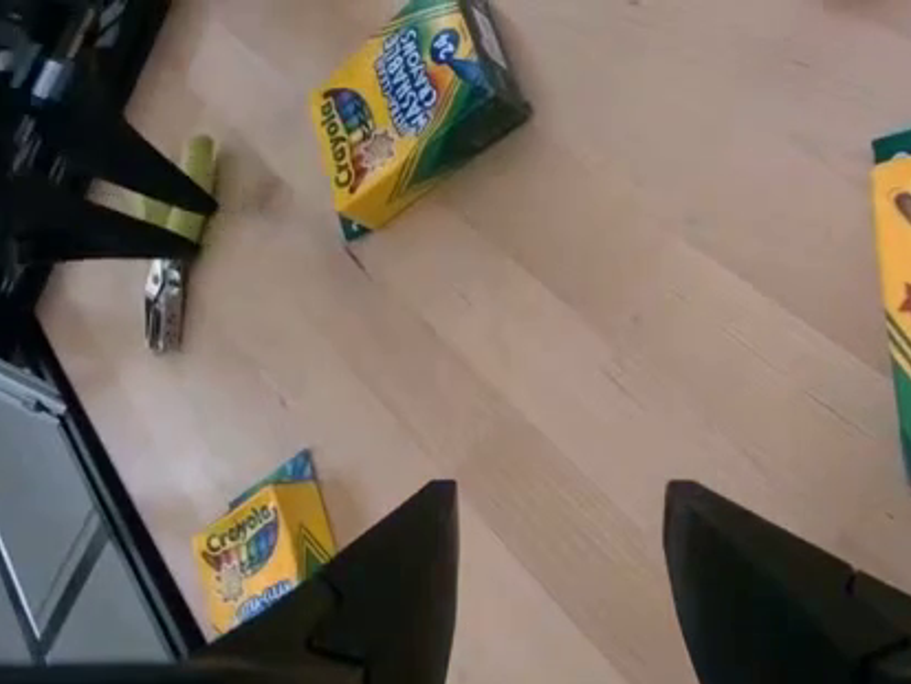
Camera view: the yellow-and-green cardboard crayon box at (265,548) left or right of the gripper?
left
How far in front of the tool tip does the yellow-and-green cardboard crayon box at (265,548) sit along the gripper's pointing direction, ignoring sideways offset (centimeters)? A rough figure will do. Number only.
20
